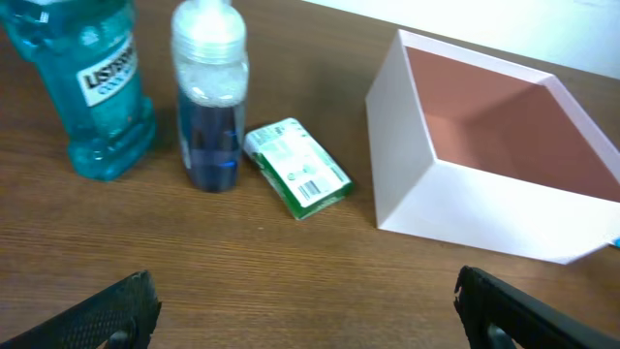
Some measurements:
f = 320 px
Q1. How much space is there between your fingertips and the teal mouthwash bottle in cm? No need to be exact.
A1. 17 centimeters

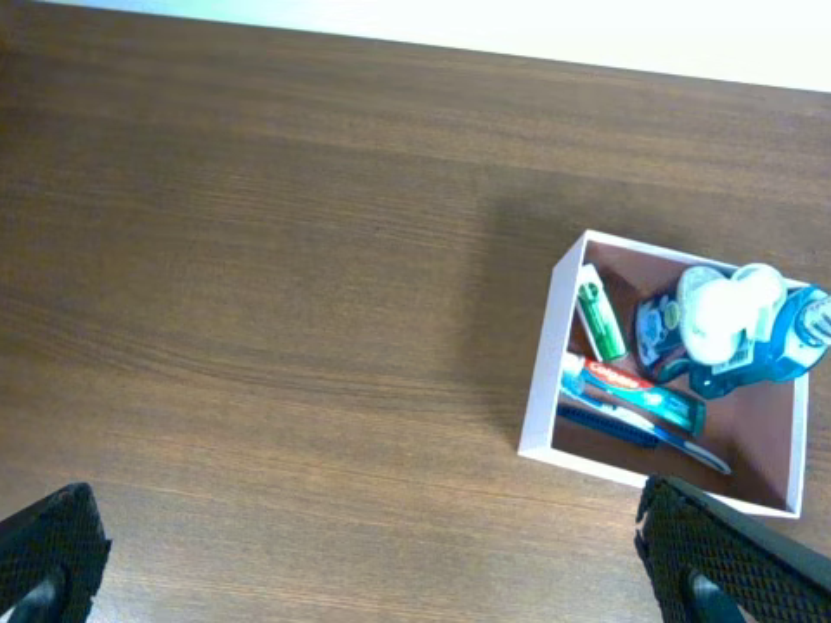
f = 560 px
Q2. How much space is there between your fingertips and the teal mouthwash bottle in cm? No need to be exact.
A2. 41 centimeters

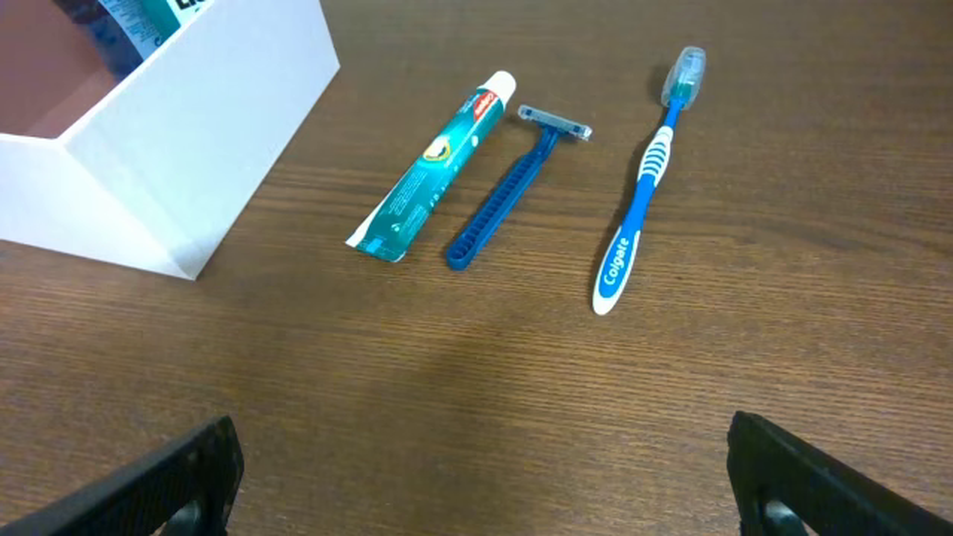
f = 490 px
Q3. How much space is there between your fingertips and the teal toothpaste tube at x=384, y=235 in cm? No need to be exact.
A3. 17 centimeters

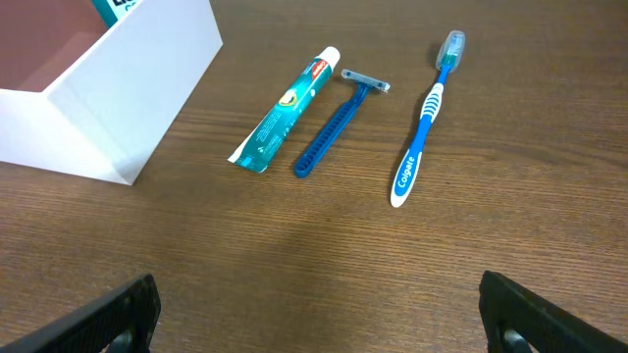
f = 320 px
Q4. How much space is there between your fingertips and the teal toothpaste tube at x=253, y=155 in cm? No need to be exact.
A4. 17 centimeters

